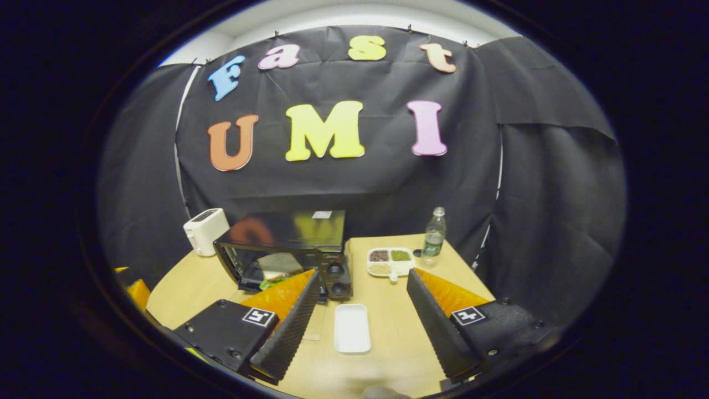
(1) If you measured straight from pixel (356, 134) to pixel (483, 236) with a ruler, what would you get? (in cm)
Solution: ~94.7 centimeters.
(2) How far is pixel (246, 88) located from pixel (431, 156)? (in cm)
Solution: ~100.7 centimeters.
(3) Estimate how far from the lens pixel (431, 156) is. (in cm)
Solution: ~72.5 centimeters.
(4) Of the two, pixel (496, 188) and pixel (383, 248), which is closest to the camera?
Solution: Pixel (383, 248).
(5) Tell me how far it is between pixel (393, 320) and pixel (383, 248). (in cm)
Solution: ~33.3 centimeters.
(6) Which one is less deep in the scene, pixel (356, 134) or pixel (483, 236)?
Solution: Pixel (356, 134).
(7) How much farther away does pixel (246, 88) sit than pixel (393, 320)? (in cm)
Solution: ~26.3 centimeters.
